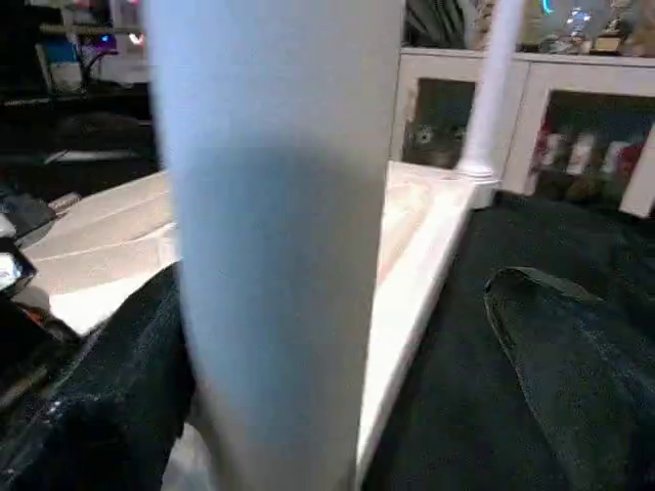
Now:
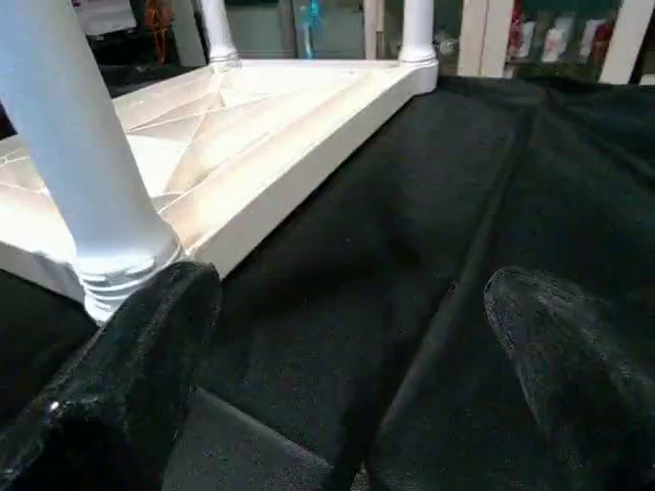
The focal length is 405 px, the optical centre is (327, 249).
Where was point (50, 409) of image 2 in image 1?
on the gripper
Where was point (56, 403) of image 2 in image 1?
on the gripper
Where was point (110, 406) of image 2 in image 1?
on the gripper
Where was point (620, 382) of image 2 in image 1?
on the gripper
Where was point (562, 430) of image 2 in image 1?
on the gripper
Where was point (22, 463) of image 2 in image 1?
on the gripper
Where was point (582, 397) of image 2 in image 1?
on the gripper
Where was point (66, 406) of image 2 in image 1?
on the gripper
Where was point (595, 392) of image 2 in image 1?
on the gripper
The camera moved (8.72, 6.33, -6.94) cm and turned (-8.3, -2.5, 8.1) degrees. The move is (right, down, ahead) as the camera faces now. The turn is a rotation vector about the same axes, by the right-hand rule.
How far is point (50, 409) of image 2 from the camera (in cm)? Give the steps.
Same point in image 1: it moves with the camera, so can't triangulate
Depth ≈ 5.4 cm
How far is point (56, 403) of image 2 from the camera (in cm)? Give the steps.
Same point in image 1: it moves with the camera, so can't triangulate
Depth ≈ 5.4 cm
